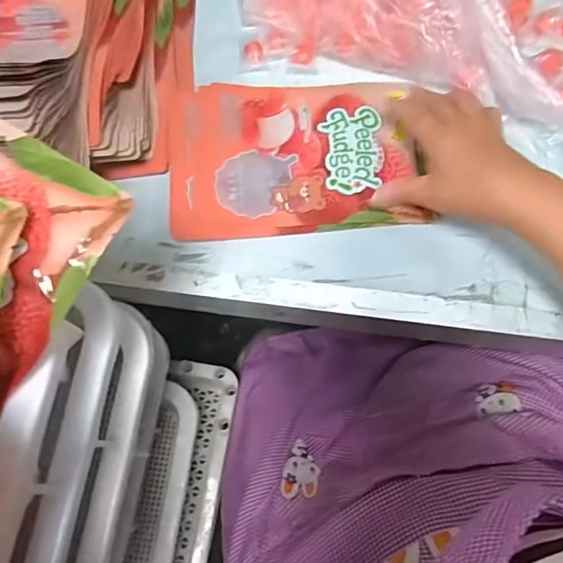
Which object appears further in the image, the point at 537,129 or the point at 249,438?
the point at 249,438

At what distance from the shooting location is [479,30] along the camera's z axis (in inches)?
16.58

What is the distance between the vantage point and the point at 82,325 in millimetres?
337

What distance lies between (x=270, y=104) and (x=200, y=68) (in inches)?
3.75

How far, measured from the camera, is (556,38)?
0.481 metres

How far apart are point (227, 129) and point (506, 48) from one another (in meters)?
0.260

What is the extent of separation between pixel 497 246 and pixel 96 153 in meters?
0.362

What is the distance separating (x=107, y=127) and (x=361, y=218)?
23.9 cm

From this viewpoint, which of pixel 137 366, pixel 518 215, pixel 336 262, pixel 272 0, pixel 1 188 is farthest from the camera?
pixel 272 0

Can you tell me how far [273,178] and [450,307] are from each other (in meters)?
0.203

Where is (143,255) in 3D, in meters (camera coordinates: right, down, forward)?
(-0.128, -0.024, 0.448)

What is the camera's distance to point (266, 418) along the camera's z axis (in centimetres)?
53.4

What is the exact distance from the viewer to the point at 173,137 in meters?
0.466

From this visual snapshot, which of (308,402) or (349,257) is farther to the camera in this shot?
(308,402)

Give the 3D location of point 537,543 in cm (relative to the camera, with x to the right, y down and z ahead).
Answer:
(11.0, 11.3, 19.8)

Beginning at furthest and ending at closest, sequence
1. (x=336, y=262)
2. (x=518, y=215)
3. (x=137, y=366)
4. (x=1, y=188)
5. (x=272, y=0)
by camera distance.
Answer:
(x=272, y=0) → (x=336, y=262) → (x=137, y=366) → (x=518, y=215) → (x=1, y=188)

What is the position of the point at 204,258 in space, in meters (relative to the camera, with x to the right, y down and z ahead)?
(-0.070, -0.021, 0.435)

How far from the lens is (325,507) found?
374mm

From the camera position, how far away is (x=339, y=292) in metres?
0.413

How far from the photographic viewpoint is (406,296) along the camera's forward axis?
0.405 m

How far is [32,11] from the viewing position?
42.9cm

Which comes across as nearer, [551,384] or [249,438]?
[551,384]

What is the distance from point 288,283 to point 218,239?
0.256 feet
